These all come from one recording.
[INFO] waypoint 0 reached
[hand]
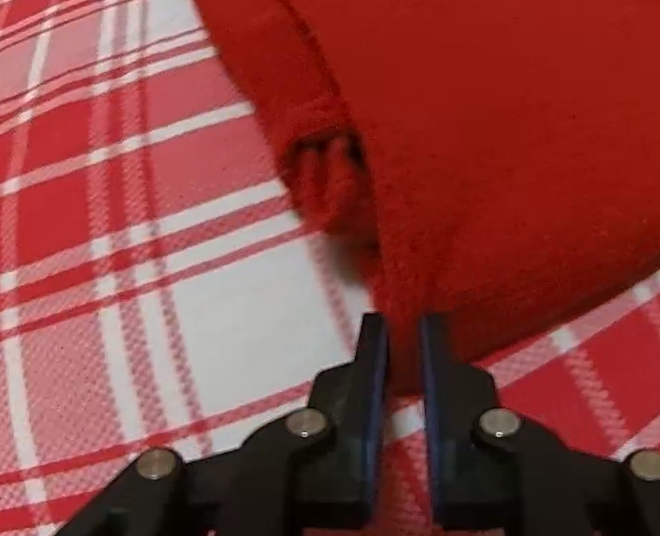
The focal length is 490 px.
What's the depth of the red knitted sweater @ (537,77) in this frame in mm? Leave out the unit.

157

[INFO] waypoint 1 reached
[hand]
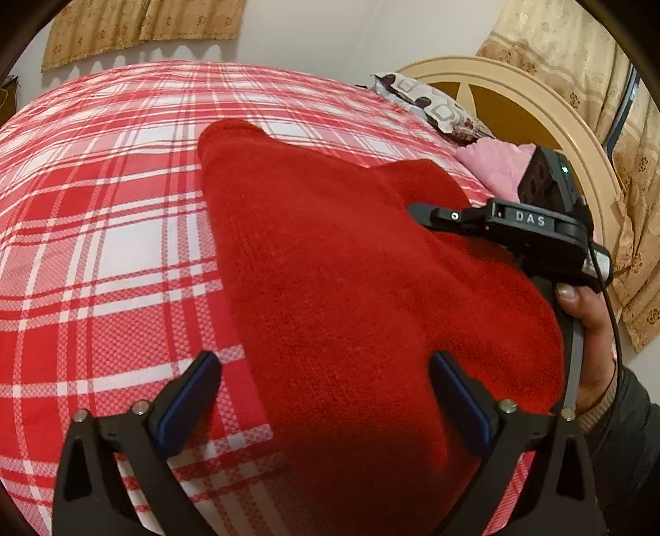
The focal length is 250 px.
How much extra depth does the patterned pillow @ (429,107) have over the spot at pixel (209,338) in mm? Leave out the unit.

620

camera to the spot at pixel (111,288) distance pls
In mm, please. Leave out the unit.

103

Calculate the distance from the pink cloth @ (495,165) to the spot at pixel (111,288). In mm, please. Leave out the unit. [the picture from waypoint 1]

786

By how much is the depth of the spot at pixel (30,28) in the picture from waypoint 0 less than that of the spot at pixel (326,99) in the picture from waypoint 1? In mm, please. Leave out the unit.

290

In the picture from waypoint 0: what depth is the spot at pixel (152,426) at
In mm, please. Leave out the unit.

126

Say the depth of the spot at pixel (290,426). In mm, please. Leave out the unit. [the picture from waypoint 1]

85

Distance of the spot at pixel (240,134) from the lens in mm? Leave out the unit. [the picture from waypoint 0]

171

